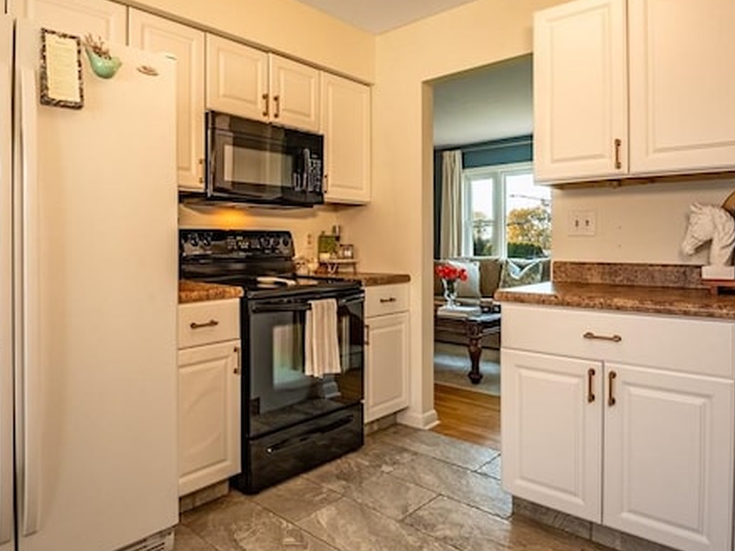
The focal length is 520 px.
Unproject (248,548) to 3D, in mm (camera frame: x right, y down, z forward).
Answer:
(-432, 983, 1843)

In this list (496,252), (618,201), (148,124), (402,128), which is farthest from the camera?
(496,252)

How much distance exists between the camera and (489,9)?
2.86 meters

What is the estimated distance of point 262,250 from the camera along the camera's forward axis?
2.88 metres

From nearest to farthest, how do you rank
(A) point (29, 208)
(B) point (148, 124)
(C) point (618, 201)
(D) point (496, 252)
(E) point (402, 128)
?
(A) point (29, 208) < (B) point (148, 124) < (C) point (618, 201) < (E) point (402, 128) < (D) point (496, 252)

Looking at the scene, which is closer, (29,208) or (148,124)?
(29,208)

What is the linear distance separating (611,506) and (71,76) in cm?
223

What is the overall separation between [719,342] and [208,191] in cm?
207

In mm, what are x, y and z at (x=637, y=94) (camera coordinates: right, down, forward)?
(1024, -693, 2101)

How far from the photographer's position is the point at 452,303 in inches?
195

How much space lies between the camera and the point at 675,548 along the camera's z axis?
5.80 ft

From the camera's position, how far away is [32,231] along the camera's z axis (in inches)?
53.7

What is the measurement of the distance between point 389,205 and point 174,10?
1597 millimetres

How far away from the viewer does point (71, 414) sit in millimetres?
1489

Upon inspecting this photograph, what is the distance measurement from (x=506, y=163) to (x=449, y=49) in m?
3.83

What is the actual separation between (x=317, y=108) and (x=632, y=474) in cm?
235

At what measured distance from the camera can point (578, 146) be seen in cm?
223

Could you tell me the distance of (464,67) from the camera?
9.69 feet

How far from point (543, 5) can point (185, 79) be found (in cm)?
179

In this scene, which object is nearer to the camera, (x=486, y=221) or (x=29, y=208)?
(x=29, y=208)

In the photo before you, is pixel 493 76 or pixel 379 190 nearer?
pixel 379 190

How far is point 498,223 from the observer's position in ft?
22.2

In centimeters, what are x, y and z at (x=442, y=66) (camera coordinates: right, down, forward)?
(42, -119, 304)
